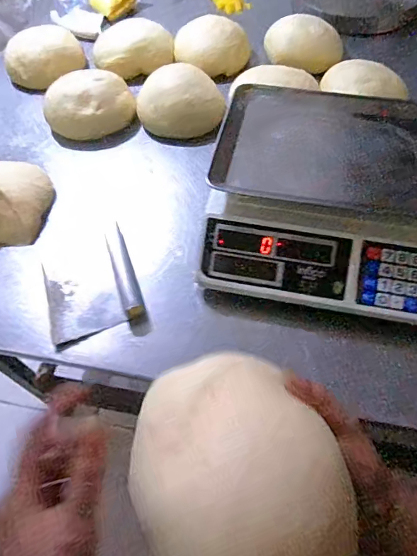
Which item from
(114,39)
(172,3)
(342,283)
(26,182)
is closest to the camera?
(342,283)

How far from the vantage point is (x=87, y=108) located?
0.686 meters

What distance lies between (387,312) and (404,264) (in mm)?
61

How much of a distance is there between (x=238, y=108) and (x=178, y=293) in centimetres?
28.6

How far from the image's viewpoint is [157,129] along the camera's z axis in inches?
27.40

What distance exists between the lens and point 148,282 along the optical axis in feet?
1.838

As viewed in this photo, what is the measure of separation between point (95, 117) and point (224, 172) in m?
0.311

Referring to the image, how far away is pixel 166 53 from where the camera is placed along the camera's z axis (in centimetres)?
79.1

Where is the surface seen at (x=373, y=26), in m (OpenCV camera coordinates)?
(0.421, -0.639, 0.953)

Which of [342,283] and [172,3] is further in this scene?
[172,3]

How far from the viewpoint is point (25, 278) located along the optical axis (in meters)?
0.583

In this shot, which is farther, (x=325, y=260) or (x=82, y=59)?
(x=82, y=59)

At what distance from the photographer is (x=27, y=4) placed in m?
1.424

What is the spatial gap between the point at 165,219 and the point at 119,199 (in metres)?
0.098

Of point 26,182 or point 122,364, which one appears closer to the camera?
point 122,364

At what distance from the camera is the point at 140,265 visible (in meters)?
0.573

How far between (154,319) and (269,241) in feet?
0.584

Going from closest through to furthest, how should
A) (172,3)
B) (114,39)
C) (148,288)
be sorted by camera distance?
(148,288) < (114,39) < (172,3)

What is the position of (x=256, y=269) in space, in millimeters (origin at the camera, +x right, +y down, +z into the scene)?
(61, -12, 511)

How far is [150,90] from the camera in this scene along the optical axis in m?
0.669

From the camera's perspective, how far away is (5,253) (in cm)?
59.5

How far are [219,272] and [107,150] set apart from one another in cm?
34.7

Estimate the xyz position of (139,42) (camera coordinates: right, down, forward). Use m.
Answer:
(-0.137, -0.463, 0.755)
